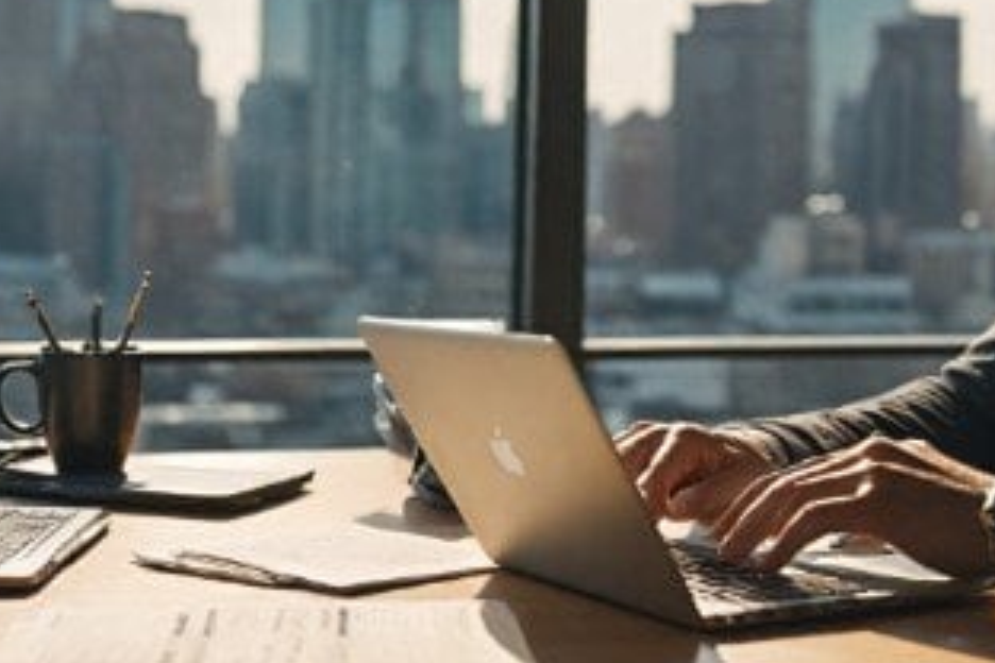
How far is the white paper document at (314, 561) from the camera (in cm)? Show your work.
Opposite edges: (135, 557), (489, 557)
Real size ≈ 27.1 cm
Size in the image = 489 - 135 = 354 px
Focal length ≈ 2150 px
Distance from the camera = focal length · real size / size in the image = 2150 · 27.1 / 354 = 164.6 cm
